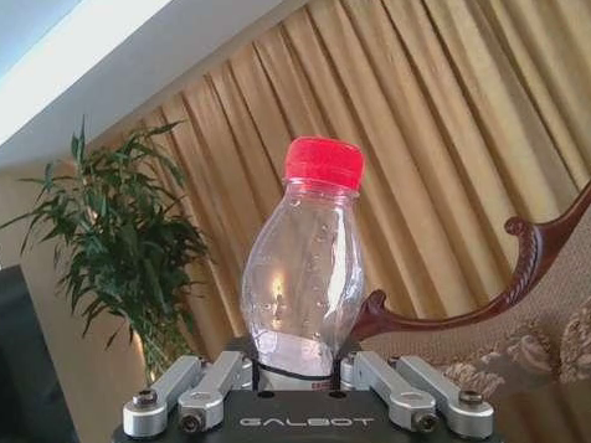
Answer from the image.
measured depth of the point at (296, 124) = 260.4 cm.
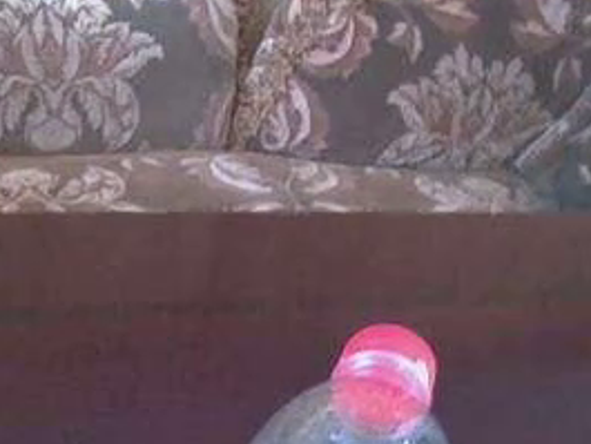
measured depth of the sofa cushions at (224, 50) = 138.6 cm.
